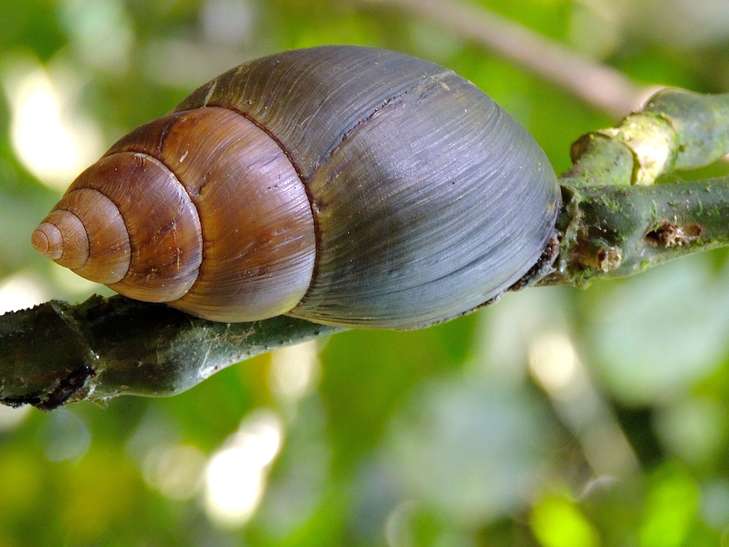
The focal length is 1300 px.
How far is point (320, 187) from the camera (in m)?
0.135
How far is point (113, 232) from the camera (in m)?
0.131
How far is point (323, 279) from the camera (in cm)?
13.5
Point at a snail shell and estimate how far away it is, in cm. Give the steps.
Position in the image: (315, 195)
Edges: (36, 228), (553, 180)
Size in the image = sqrt((553 - 36)^2 + (228 - 180)^2) = 519 px
Actual size: about 5.4 cm
Distance from the camera = focal length * actual size / size in the image = 1300 * 5.4 / 519 = 13.5 cm
